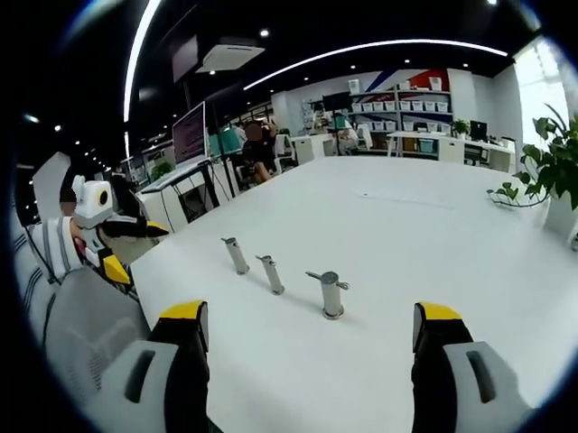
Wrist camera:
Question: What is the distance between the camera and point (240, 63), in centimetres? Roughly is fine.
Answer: about 251 centimetres

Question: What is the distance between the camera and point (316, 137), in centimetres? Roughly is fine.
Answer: about 350 centimetres

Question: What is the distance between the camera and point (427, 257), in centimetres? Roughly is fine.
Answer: about 26 centimetres

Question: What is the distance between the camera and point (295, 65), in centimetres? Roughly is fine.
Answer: about 343 centimetres

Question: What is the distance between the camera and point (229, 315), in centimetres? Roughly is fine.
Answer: about 24 centimetres

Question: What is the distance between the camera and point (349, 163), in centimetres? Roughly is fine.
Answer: about 93 centimetres

